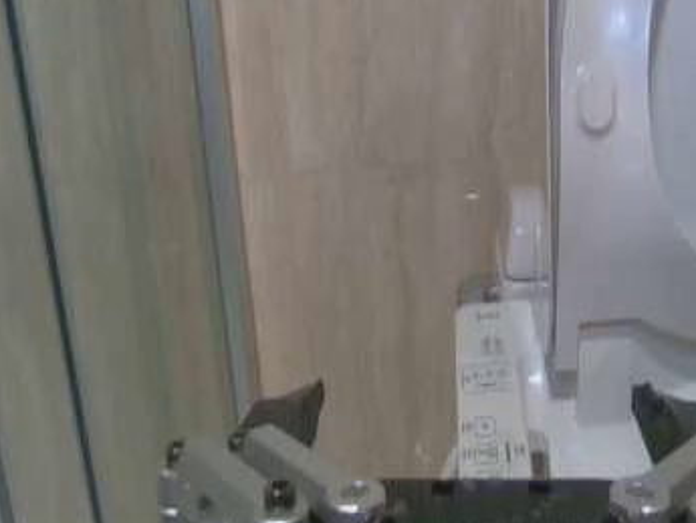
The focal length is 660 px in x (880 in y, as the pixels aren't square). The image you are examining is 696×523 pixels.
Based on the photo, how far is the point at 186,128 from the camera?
820 millimetres

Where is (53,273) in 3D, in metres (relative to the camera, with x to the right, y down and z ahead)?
(-0.202, 0.005, 0.495)

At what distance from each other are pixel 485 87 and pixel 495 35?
0.05m

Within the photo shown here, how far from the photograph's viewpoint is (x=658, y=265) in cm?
52.3

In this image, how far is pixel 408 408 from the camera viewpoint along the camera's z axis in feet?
2.99

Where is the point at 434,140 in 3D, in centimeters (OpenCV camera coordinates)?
(11.1, -11.6, 83.2)

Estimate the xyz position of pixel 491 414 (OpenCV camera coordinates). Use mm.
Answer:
(126, 102, 574)

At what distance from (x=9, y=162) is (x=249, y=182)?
44.1 cm

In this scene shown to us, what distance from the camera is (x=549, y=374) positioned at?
23.08 inches

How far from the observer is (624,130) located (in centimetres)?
53.0

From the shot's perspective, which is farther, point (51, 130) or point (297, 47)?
point (297, 47)

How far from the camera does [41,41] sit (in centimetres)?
52.0

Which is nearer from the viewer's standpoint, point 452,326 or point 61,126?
point 61,126

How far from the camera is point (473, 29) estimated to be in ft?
2.61

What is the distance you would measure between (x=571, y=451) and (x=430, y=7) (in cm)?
44.7

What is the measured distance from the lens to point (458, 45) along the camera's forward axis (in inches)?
31.62

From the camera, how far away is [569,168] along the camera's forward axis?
546 millimetres

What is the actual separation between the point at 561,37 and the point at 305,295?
471 millimetres

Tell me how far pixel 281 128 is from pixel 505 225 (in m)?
0.31

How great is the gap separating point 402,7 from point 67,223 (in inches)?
17.47

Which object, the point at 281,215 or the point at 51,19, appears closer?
the point at 51,19
